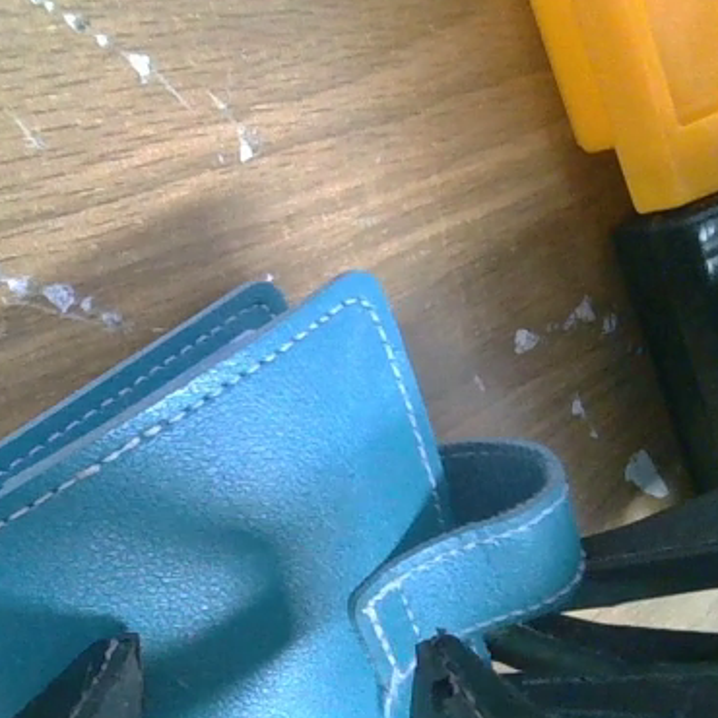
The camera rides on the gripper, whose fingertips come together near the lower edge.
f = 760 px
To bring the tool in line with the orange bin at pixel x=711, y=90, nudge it right.
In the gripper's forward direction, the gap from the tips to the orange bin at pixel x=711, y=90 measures 8 cm.
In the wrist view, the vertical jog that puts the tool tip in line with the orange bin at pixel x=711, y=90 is 7 cm up.
